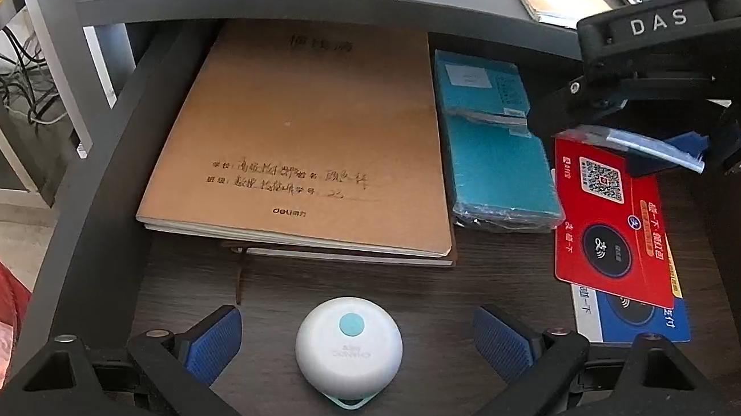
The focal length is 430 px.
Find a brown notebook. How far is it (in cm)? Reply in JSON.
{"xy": [299, 139], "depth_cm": 29.6}
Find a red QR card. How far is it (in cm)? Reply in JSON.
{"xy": [613, 219], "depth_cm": 34.4}
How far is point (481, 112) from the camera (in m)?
0.364
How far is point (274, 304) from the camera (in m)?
0.276
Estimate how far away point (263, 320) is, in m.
0.269
